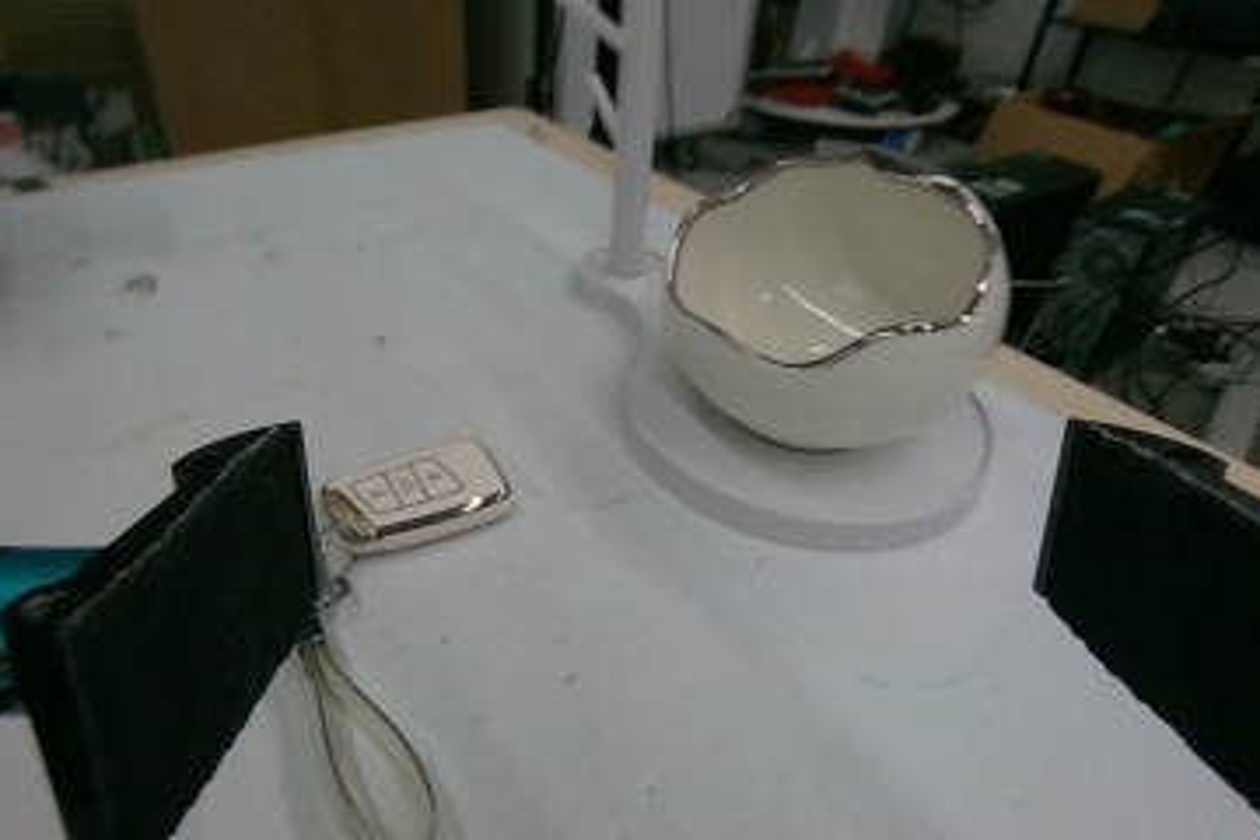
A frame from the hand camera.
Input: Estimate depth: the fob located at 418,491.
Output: Around 28.8 centimeters.
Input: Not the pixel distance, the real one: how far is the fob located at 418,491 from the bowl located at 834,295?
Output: Around 21.0 centimeters.
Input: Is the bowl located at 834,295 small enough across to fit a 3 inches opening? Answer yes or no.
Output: No.
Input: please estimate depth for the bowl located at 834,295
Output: Around 35.6 centimeters.
